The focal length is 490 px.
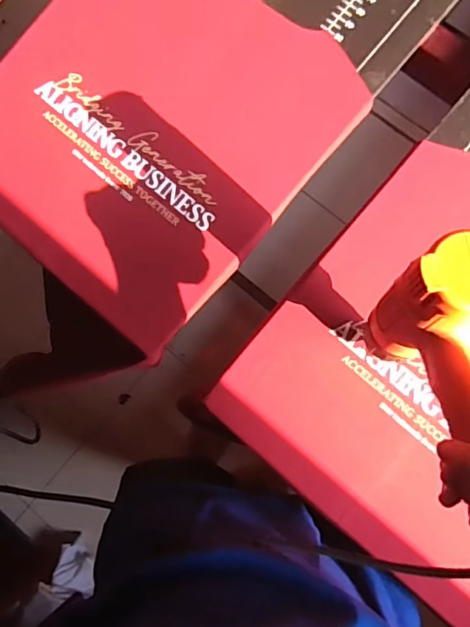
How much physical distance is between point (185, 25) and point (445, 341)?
500 millimetres

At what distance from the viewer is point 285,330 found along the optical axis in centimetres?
58.3

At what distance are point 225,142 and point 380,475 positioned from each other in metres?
0.428

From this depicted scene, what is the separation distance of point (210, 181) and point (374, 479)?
39.0 cm

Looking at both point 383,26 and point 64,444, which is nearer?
point 383,26

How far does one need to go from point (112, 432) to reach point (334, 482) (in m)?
1.020

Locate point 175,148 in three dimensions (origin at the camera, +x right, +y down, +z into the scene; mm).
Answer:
(-81, -203, 600)

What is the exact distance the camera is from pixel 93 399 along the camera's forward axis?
142.2cm

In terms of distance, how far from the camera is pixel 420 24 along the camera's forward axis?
2.070 feet

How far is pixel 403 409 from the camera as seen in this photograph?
574mm

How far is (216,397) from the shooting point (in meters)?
0.574

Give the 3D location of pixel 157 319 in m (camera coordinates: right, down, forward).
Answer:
(-0.100, 0.008, 0.577)

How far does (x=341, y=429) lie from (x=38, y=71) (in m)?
0.578

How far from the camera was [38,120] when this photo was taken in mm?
591

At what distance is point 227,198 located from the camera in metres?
0.593

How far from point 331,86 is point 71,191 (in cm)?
34.3

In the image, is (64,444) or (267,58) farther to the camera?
(64,444)

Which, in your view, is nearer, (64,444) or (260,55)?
(260,55)

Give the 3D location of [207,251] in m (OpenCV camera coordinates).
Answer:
(-0.041, -0.074, 0.585)

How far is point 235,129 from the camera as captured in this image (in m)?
0.614

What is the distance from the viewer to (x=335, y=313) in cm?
58.5
